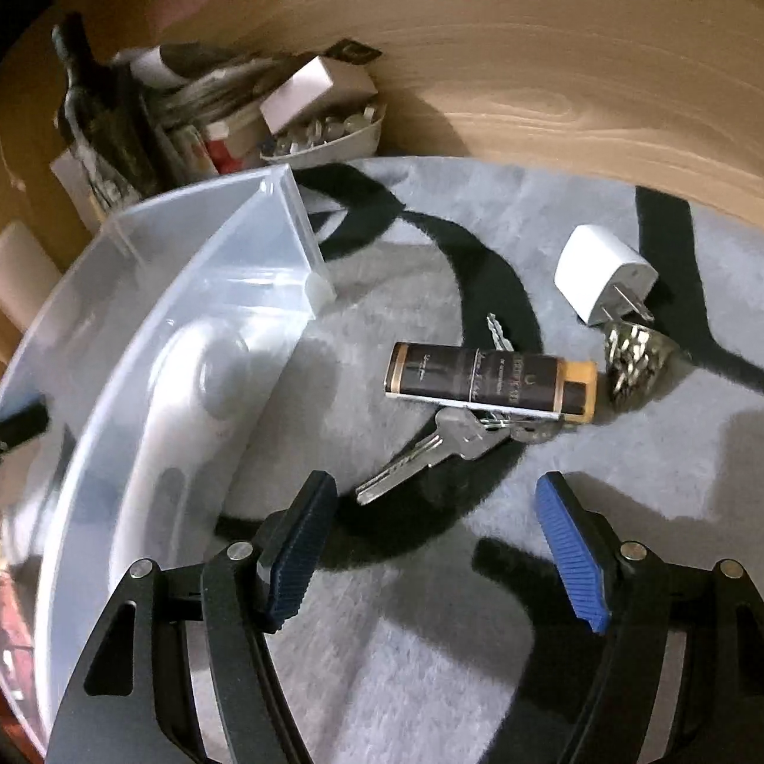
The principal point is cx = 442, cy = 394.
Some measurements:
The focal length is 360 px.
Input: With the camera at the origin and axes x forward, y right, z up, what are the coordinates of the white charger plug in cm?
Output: (12.9, 6.9, 4.4)
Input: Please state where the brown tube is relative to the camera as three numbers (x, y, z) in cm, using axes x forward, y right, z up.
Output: (12.9, 2.0, 0.3)
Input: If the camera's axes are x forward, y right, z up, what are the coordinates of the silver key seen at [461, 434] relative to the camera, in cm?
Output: (13.0, 1.0, -1.6)
